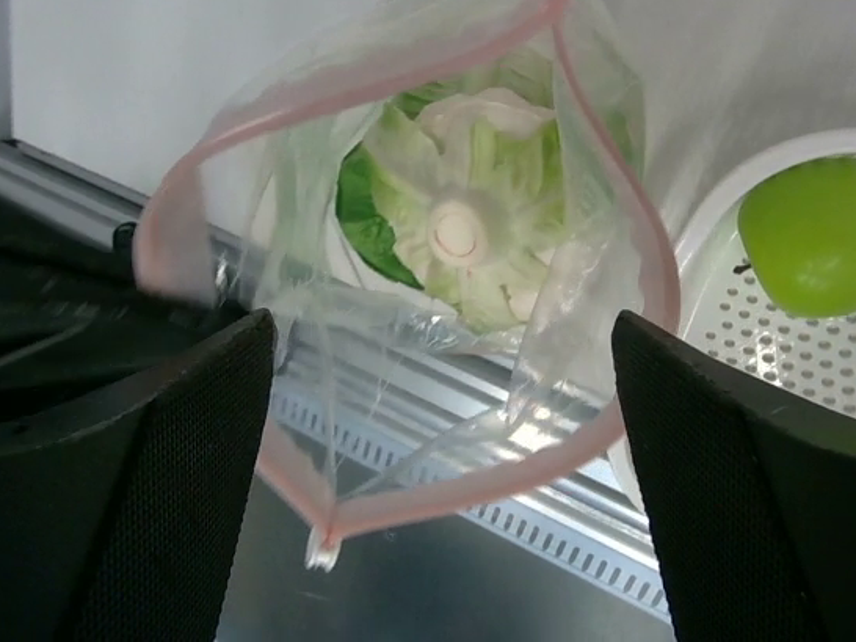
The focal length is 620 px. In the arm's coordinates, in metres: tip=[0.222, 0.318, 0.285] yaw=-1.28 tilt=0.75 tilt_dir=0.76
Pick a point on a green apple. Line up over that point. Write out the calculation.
Green apple: at (830, 233)
Spot straight below the gripper: (611, 202)
Gap right in the image ≈ 0.112 m
Gap up in the image ≈ 0.001 m
Image right, in the arm's axes = (cos(yaw), sin(yaw)) = (cos(-1.28), sin(-1.28)) = (0.287, -0.958)
Image up, in the arm's axes = (-sin(yaw), cos(yaw)) = (0.958, 0.287)
Move = gap right × image right + gap up × image up = 0.112 × (0.287, -0.958) + 0.001 × (0.958, 0.287) = (0.033, -0.107) m
Goal = tip + move = (0.222, 0.318) + (0.033, -0.107) = (0.255, 0.211) m
Distance to move = √(0.033² + (-0.107)²) = 0.112 m
Lined up already (within 0.02 m)? 0.112 ≥ 0.02, so no
